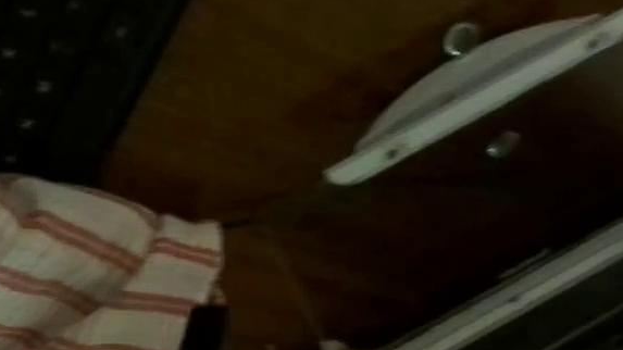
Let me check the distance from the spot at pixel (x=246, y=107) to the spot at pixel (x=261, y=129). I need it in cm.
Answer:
1.7 centimeters
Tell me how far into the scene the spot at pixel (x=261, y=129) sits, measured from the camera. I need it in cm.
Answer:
42.6 centimeters
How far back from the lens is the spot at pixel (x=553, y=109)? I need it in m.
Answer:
0.497 meters
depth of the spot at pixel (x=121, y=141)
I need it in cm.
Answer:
39.9 centimeters
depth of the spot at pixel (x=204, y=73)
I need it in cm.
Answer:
39.7 centimeters
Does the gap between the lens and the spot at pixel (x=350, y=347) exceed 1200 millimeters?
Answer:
no
